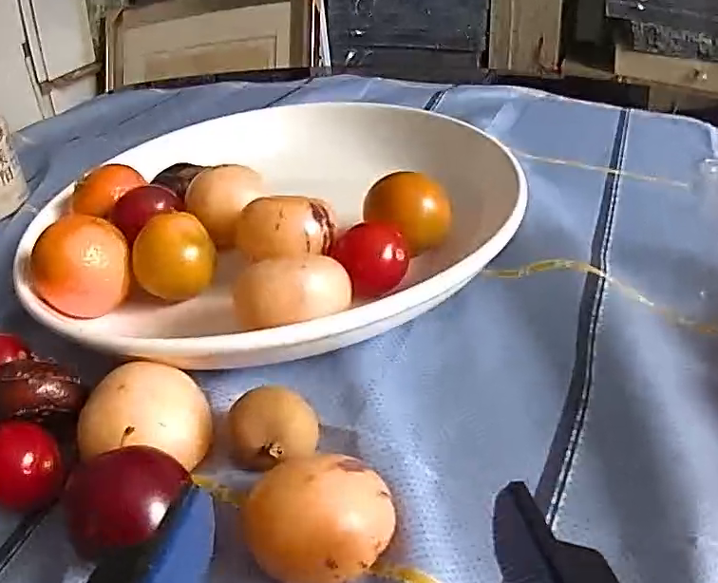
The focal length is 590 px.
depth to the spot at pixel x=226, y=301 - 253 mm
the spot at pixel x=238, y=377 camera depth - 217 mm
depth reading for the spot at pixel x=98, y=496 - 139 mm
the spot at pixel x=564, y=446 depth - 180 mm
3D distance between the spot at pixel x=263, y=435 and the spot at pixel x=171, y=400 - 33 mm
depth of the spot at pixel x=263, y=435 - 174 mm
